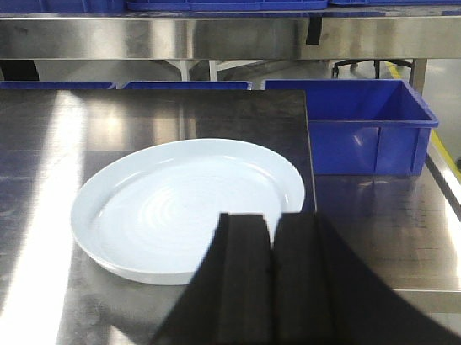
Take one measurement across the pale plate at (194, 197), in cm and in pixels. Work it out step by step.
Physical size ~ 17.2 cm
Edge pixels: (89, 255), (277, 153)
Apparent size = sqrt((277 - 89)**2 + (255 - 153)**2) = 214 px
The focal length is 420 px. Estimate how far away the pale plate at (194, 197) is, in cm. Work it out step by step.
Depth = focal length * physical size / apparent size = 420 * 17.2 / 214 = 33.8 cm
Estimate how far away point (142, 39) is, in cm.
56.9
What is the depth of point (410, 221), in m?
0.97
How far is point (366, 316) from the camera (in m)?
0.07
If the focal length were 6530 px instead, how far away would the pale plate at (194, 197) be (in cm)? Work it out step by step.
Depth = focal length * physical size / apparent size = 6530 * 17.2 / 214 = 524.8 cm
